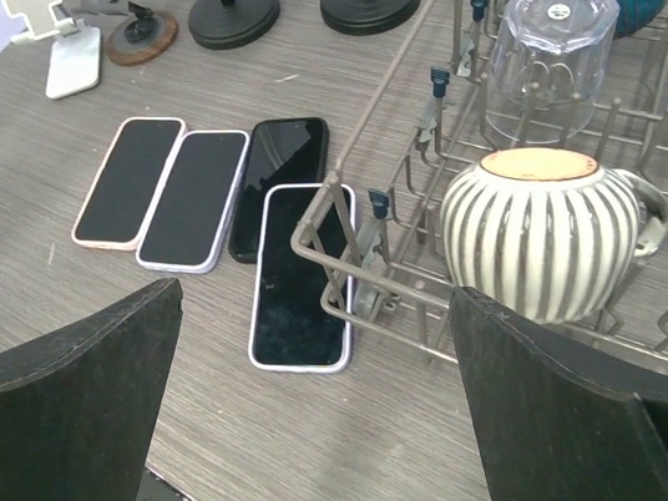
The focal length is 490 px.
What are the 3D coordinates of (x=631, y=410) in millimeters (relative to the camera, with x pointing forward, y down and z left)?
(63, 20, -38)

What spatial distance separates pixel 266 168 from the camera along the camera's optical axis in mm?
440

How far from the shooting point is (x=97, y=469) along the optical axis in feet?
0.32

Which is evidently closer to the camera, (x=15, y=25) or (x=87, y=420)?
(x=87, y=420)

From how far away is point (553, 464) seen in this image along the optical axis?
3.31 inches

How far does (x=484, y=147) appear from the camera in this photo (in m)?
0.38

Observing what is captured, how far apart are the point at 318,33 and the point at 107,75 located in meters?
0.26

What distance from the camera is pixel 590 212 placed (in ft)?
0.75

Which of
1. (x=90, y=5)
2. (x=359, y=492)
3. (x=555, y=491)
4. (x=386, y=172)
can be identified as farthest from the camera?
(x=90, y=5)

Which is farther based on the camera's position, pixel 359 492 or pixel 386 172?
pixel 386 172

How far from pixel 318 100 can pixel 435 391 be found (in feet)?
0.98

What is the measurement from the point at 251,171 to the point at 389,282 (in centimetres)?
27.0

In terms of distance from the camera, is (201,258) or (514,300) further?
(201,258)

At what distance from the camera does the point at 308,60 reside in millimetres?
513

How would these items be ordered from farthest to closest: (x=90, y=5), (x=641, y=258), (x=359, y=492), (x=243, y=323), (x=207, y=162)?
(x=90, y=5), (x=207, y=162), (x=243, y=323), (x=359, y=492), (x=641, y=258)

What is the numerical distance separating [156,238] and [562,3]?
35.6cm

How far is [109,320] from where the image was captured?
0.11m

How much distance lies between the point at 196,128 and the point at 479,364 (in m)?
0.44

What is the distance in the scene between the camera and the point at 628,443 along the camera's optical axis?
64 mm

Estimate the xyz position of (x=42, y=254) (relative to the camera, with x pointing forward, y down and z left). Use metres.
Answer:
(0.453, 0.004, 0.276)

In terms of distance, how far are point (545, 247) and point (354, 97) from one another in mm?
298

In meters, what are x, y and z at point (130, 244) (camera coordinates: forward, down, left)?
(0.429, -0.005, 0.181)

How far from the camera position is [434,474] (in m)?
0.31
